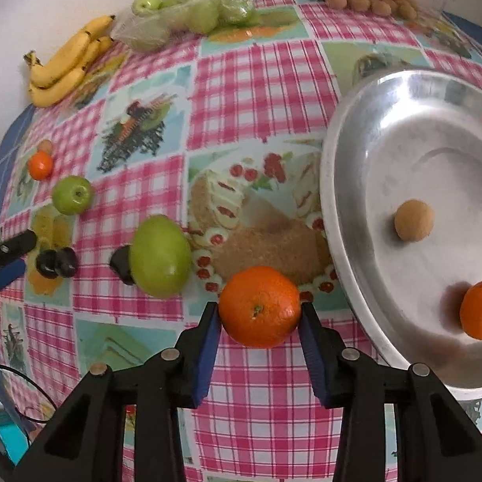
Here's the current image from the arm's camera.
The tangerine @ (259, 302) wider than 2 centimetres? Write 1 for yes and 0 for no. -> 1
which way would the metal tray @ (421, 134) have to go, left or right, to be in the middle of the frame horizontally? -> left
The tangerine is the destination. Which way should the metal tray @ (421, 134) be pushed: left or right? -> left
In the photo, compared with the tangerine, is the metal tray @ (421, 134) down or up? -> up
